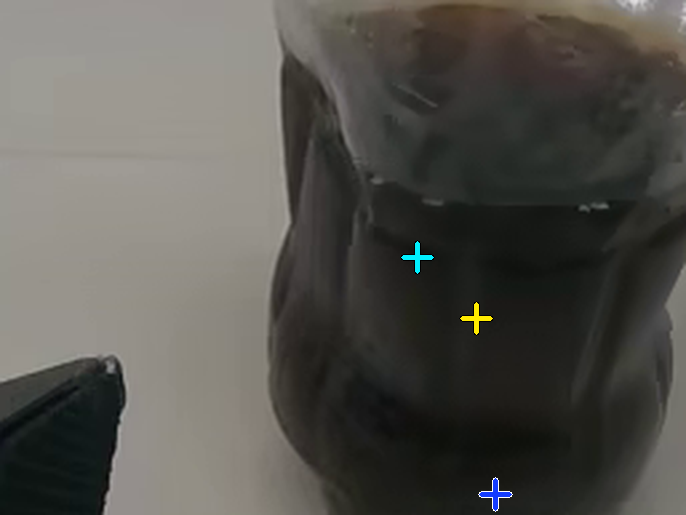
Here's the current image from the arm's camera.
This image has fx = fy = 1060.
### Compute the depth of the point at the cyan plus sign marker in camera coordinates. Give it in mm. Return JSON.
{"answer_mm": 121}

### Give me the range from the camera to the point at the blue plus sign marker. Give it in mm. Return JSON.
{"answer_mm": 143}

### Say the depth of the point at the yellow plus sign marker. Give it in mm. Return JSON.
{"answer_mm": 126}

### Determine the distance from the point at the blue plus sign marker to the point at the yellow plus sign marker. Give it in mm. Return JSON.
{"answer_mm": 31}

